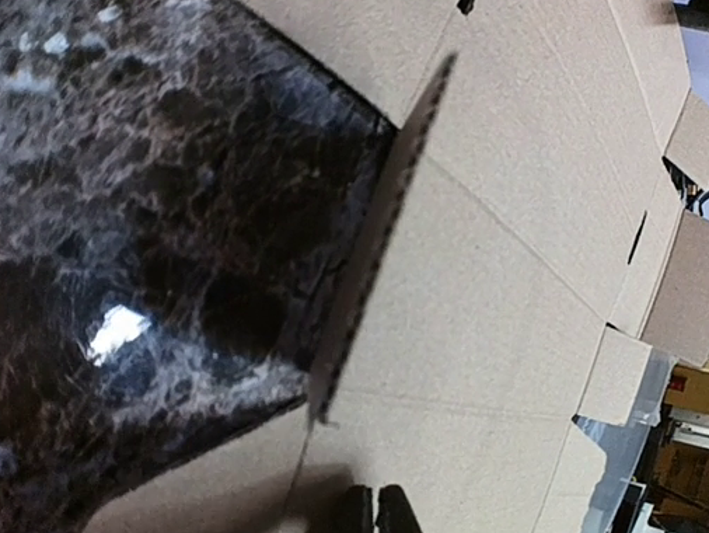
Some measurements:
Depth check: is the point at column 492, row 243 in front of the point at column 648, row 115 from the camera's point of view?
Yes
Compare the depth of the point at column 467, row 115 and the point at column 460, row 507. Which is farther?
The point at column 460, row 507 is further.
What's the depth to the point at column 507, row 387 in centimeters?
About 13.9 centimeters.
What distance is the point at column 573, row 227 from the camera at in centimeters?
The depth is 14.7 centimeters.
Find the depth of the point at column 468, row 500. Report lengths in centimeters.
Somewhere near 13.9 centimeters.
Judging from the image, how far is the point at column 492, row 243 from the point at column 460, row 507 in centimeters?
Roughly 8.4 centimeters in a straight line.
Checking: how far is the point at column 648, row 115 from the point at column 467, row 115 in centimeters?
~13.4 centimeters
